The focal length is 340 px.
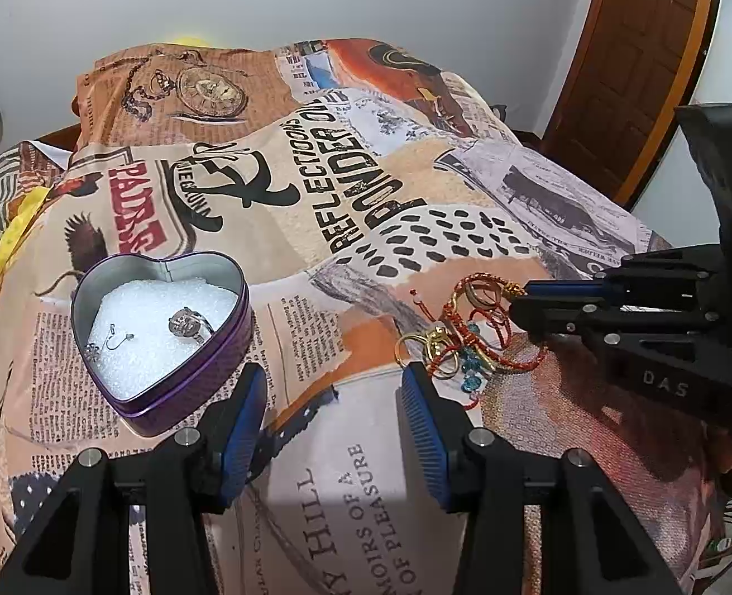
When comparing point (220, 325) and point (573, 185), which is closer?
point (220, 325)

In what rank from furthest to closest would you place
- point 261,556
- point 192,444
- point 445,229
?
point 445,229 → point 261,556 → point 192,444

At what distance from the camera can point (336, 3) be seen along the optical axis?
99.8 centimetres

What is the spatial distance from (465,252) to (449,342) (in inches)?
2.67

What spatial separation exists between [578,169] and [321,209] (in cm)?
210.2

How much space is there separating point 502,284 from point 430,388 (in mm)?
106

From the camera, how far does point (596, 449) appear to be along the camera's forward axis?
112 mm

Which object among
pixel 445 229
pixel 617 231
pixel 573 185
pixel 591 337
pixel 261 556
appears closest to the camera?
pixel 261 556

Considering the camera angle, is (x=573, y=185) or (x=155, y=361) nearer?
(x=155, y=361)

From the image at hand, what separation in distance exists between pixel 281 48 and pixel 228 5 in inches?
23.98

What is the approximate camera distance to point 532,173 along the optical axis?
13.64 inches

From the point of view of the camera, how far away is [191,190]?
24.0cm

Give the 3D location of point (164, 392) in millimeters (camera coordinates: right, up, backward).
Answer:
(-85, -41, -124)

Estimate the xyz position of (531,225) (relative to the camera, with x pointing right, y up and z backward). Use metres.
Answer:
(0.142, 0.059, -0.264)

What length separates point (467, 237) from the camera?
0.679 ft

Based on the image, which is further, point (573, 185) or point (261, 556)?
point (573, 185)

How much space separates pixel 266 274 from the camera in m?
0.215

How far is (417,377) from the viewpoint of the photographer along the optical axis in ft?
0.359

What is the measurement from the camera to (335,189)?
269 millimetres

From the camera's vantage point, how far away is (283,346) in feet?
0.591

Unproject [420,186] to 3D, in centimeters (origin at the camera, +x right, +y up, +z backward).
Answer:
(4.0, 7.8, -23.3)

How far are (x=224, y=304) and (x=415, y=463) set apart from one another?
11.8cm

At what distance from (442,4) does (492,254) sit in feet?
5.294
